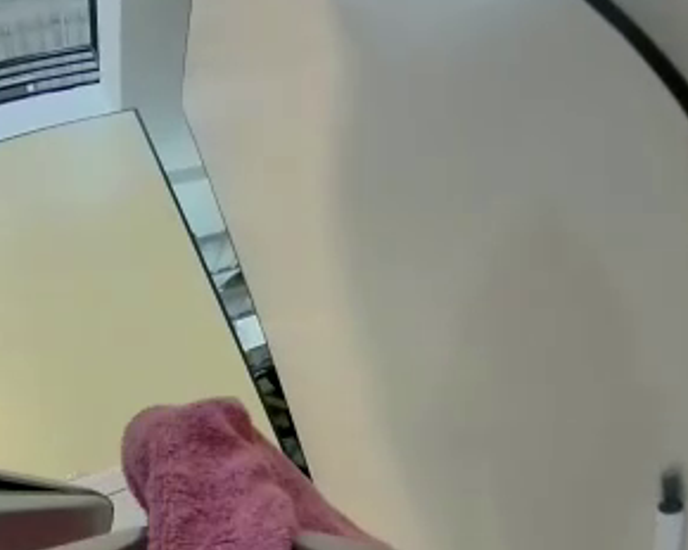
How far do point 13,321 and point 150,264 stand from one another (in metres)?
0.36

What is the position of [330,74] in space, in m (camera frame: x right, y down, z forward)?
(-0.006, -0.253, 0.452)

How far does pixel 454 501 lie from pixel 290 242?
1.502ft

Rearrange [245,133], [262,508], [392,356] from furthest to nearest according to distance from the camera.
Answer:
[245,133] → [392,356] → [262,508]

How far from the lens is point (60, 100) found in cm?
160.3

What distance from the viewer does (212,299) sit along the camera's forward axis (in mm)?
821

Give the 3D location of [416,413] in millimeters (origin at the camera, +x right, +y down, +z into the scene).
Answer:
(97, 169, 442)

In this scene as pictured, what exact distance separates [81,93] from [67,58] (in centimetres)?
66.1

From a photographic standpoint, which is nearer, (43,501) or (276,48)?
(43,501)

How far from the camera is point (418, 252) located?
40.1cm

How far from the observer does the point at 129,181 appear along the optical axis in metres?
0.88

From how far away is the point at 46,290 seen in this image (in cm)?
64.5

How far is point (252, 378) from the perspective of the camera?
785 mm

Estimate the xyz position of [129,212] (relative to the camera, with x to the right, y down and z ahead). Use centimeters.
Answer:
(-54.1, -18.6, 83.2)

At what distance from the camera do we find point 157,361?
69.7 centimetres

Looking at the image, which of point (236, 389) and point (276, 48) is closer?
point (276, 48)

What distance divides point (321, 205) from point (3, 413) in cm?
76.0

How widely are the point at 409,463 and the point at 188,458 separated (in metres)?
0.46

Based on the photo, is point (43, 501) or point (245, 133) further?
point (245, 133)

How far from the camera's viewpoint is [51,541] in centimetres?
8.0

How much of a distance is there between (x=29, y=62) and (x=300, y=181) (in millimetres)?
2742

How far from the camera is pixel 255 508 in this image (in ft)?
0.26

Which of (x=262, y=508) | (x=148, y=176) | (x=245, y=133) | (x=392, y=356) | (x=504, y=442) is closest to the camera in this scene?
(x=262, y=508)
